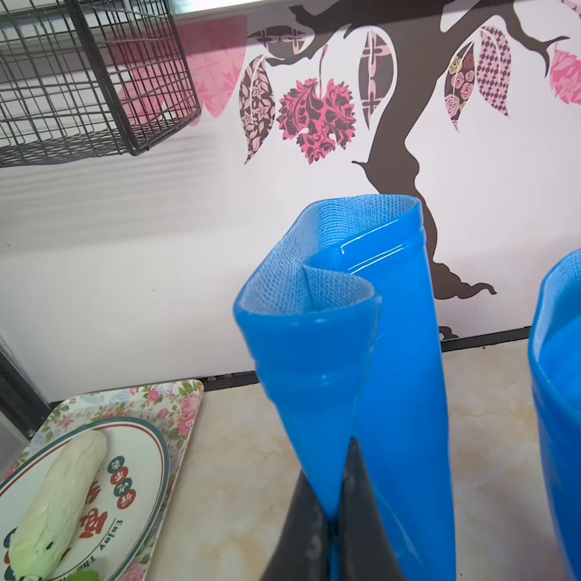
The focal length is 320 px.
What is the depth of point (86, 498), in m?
0.328
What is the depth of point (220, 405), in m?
0.437
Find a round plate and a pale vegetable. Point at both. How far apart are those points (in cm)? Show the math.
Round plate: at (127, 491), depth ≈ 34.4 cm
Pale vegetable: at (43, 533), depth ≈ 29.0 cm
Offset across the image ≈ 4.3 cm
Depth offset = 34.4 - 29.0 = 5.4 cm
Distance = sqrt(offset across the image^2 + depth offset^2) = sqrt(4.3^2 + 5.4^2) = 6.9 cm
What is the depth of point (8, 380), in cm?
46.0
